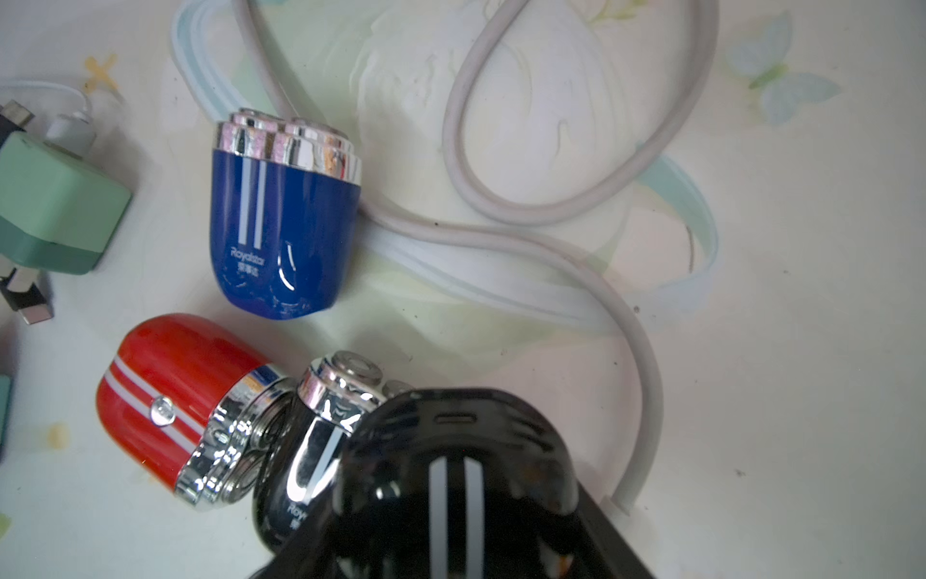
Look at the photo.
Q: Can you estimate how wide the red shaver actually is? Roughly is fine.
A: 7 cm
Q: From this vantage point, how far off is the red shaver? Roughly is fine.
A: 12 cm
